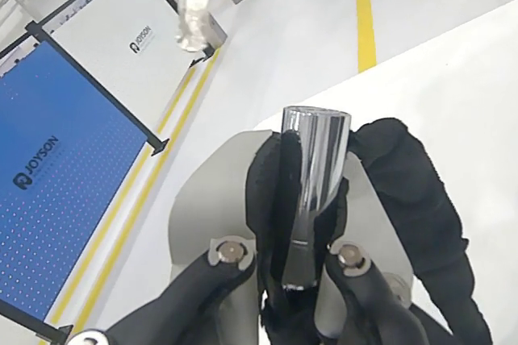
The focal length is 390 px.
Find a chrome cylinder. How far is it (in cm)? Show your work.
Position in the image: (318, 172)
Edges: (300, 289), (317, 107)
Size in the image = sqrt((317 - 300)^2 + (289 - 107)^2) = 183 px
Actual size: about 4.9 cm
Distance = focal length * actual size / size in the image = 390 * 4.9 / 183 = 10.4 cm
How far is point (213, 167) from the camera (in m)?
0.098
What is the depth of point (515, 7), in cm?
52.5
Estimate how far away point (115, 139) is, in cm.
269.3
